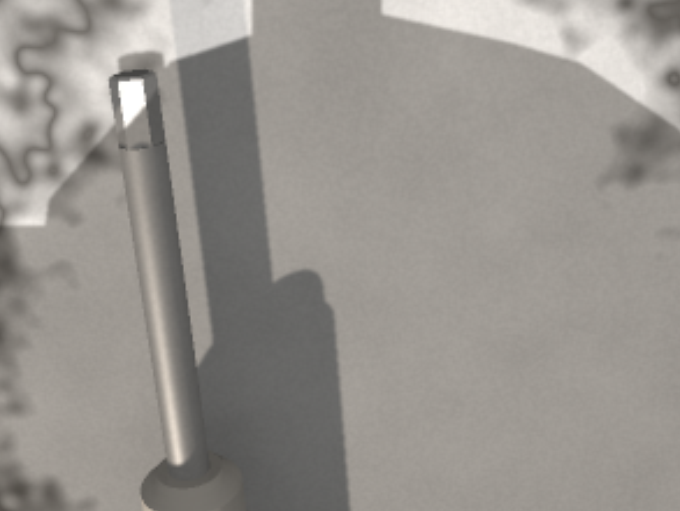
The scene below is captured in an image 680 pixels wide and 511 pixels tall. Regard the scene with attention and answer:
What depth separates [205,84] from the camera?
137 mm

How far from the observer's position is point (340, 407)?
160mm

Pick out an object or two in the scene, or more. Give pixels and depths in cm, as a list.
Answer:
- screwdriver [191,479]: 14.8 cm

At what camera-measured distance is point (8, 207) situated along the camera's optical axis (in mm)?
141

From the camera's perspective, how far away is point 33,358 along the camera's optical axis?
0.151 metres

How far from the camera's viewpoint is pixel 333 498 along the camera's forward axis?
0.547 ft

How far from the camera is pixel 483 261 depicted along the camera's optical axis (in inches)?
5.99

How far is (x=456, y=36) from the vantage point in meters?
0.138

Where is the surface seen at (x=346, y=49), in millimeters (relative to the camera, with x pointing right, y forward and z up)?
(1, 137, 30)

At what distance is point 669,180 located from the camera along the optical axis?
0.150 m
